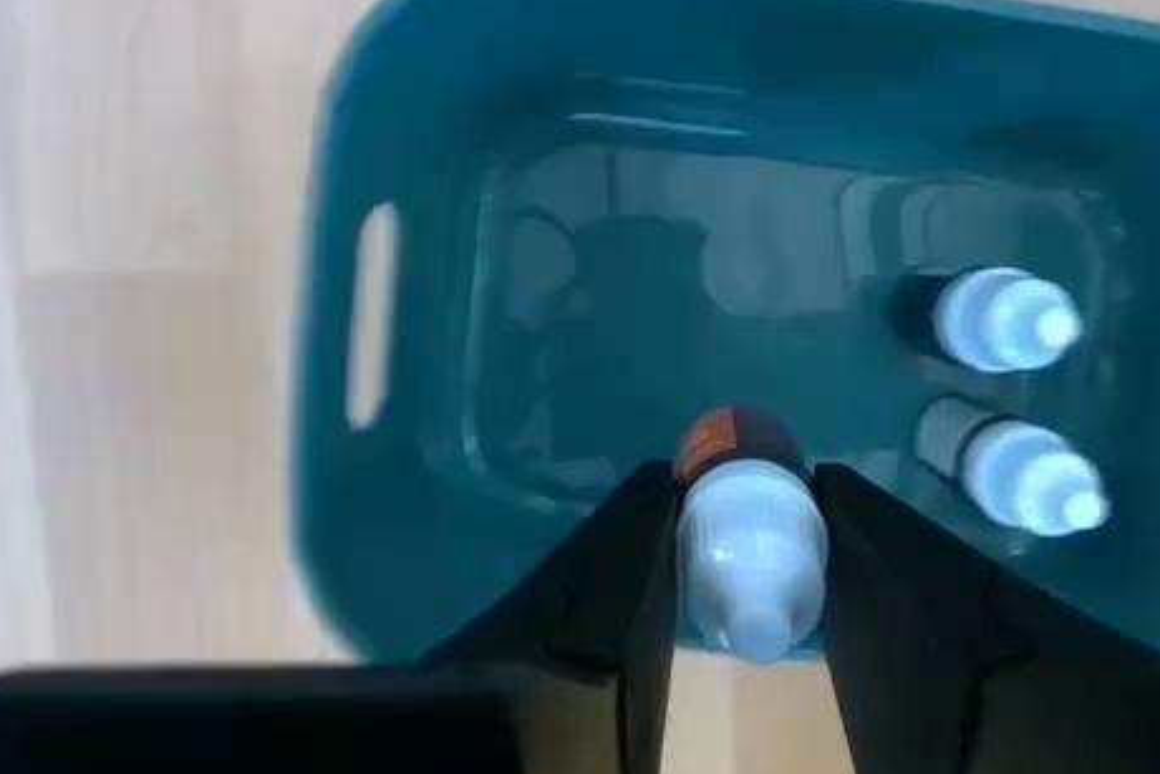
- Is a small leftward camera yaw a good way to centre the white cap @ (1009, 326)?
- No.
- Would panning the wrist camera slightly left bring the small white-capped bottle @ (1032, 480) nearer the image centre?
- No.
- If you covered the left half of this photo with your hand, would most of the small white-capped bottle @ (1032, 480) still be visible?
- Yes.
